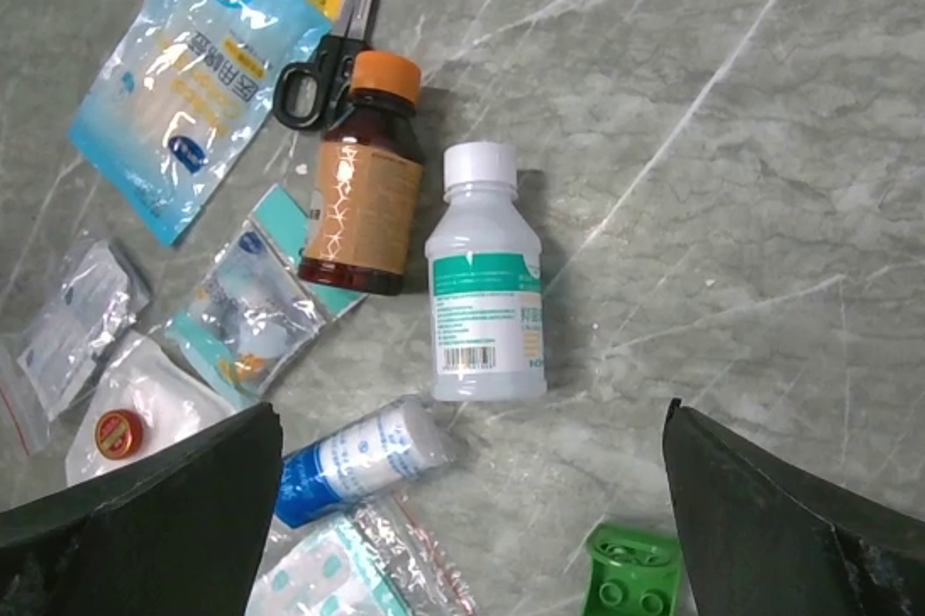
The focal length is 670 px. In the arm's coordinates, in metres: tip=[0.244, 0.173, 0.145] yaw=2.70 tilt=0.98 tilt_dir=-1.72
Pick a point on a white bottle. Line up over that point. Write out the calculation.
White bottle: pixel (487, 273)
Going straight down, the gripper lands at: (613, 395)
Gap right in the image ~ -0.036 m
Gap up in the image ~ 0.045 m
Image right, in the arm's axes = (cos(yaw), sin(yaw)) = (cos(2.70), sin(2.70)) = (-0.904, 0.427)
Image up, in the arm's axes = (-sin(yaw), cos(yaw)) = (-0.427, -0.904)
Move = gap right * image right + gap up * image up = -0.036 * (-0.904, 0.427) + 0.045 * (-0.427, -0.904) = (0.013, -0.056) m
New position = tip + move = (0.244, 0.173) + (0.013, -0.056) = (0.257, 0.117) m
Length of the move = sqrt(0.013**2 + (-0.056)**2) = 0.057 m
Lined up before the move (within 0.02 m)? 0.057 >= 0.02, so no
